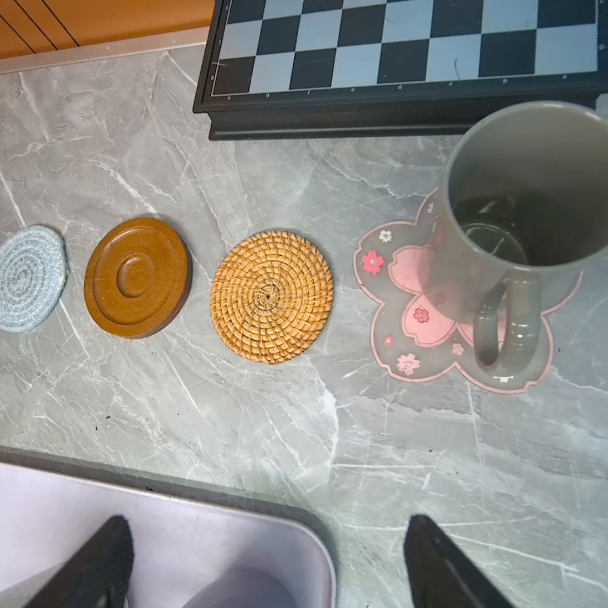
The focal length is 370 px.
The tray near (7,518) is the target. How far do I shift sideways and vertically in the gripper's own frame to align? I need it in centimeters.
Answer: 23.4 centimeters to the left / 21.8 centimeters down
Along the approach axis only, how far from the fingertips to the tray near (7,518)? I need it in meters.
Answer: 0.170 meters
